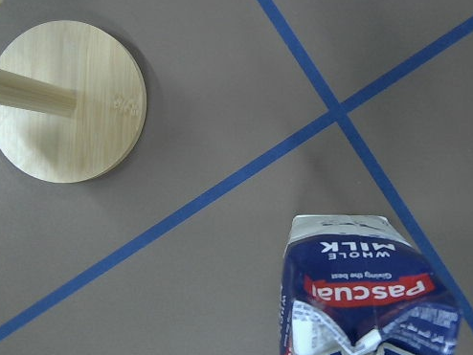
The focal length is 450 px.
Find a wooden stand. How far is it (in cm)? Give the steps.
Location: (78, 89)
Endpoints: (66, 21), (66, 182)
Span in pixels = 182 - 21 = 161 px
True span ≈ 12.5 cm
Depth = focal length * true span / span in pixels = 450 * 12.5 / 161 = 34.9 cm
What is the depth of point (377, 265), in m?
0.206
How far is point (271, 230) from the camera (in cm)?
35.4
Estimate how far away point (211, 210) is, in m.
0.356
